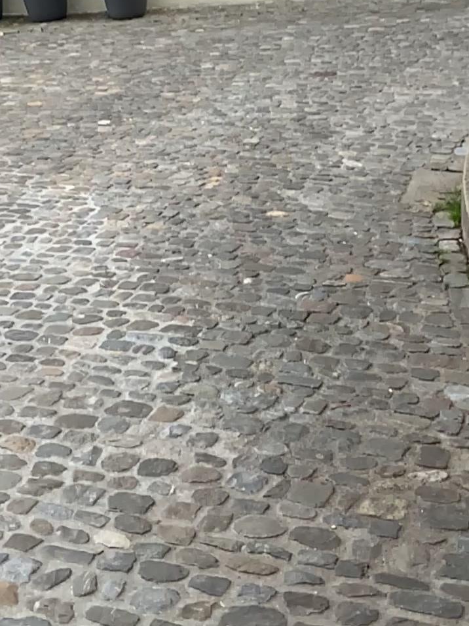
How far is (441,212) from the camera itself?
15.4 feet

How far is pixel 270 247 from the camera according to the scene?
14.4 ft

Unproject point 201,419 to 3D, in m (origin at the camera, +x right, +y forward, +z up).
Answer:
(-0.10, 3.07, -0.31)

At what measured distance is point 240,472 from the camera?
2781 millimetres

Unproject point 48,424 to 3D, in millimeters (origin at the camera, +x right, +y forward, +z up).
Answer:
(-544, 3102, -323)

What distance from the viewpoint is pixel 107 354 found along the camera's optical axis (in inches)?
138

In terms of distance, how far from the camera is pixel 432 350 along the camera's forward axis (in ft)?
11.0

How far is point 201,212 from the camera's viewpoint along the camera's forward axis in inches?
191

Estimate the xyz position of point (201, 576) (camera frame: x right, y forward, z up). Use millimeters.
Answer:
(-74, 2388, -583)

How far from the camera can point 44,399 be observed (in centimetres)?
325

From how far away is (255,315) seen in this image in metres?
3.72

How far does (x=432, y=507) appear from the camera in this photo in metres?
2.56
